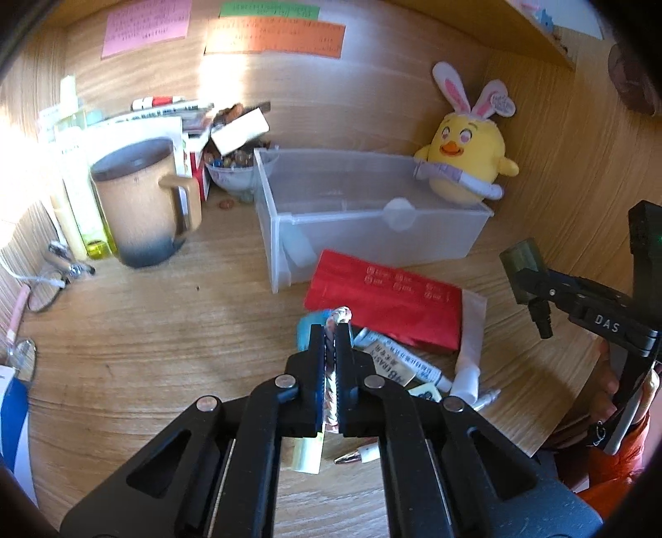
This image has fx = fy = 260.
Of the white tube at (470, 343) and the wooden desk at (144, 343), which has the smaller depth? The closer one is the wooden desk.
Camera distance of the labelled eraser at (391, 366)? That's 163 millimeters.
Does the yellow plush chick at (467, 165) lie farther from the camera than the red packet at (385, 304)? yes
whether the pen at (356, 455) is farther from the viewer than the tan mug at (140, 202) no
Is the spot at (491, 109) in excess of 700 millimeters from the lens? no
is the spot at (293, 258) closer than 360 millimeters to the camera yes
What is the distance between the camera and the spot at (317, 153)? 301 millimeters.
